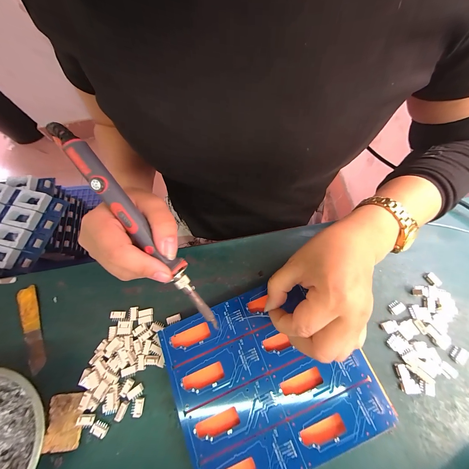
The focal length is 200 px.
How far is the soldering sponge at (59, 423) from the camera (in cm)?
21.1
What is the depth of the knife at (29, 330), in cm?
24.3
